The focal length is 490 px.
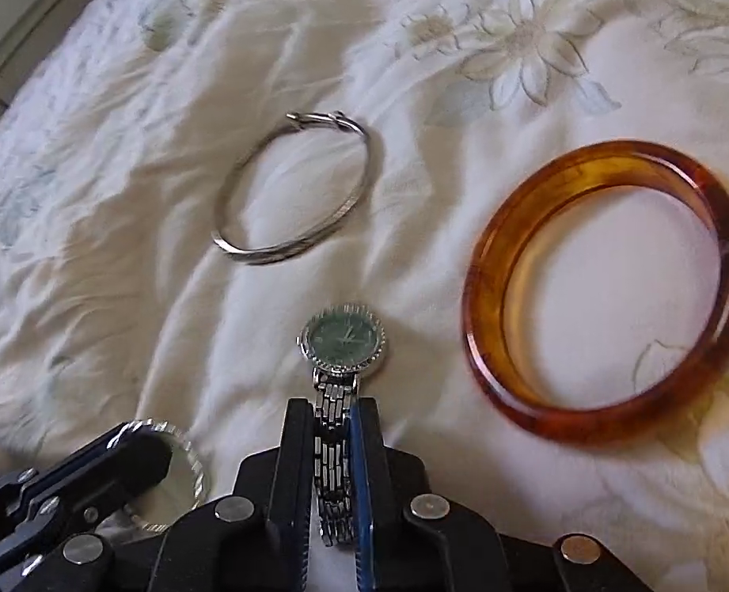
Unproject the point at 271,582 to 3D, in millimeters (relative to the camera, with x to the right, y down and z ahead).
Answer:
(-14, 44, 65)

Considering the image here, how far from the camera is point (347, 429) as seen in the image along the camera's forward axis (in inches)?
4.54

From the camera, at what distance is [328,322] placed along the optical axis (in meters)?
0.140

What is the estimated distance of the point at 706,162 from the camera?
0.097m

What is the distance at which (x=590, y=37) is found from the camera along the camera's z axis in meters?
0.132

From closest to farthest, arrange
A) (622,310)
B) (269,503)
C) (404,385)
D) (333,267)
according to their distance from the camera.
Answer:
1. (269,503)
2. (622,310)
3. (404,385)
4. (333,267)

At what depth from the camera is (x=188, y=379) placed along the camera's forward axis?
6.32 inches

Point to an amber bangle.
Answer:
(607, 295)

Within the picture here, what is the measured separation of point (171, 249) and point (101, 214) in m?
0.041

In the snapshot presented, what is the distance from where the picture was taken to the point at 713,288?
0.291 feet

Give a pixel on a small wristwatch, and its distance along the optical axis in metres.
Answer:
(342,347), 0.134 metres

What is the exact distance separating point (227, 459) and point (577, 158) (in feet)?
0.433

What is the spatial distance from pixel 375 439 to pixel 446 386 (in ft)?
0.095

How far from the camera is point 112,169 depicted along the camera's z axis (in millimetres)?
208

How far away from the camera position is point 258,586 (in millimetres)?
64

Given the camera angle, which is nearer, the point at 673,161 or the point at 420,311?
the point at 673,161

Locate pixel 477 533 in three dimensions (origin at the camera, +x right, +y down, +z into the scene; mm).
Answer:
(19, 39, 72)

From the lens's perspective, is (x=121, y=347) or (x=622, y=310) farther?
(x=121, y=347)

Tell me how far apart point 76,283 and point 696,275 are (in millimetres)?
223
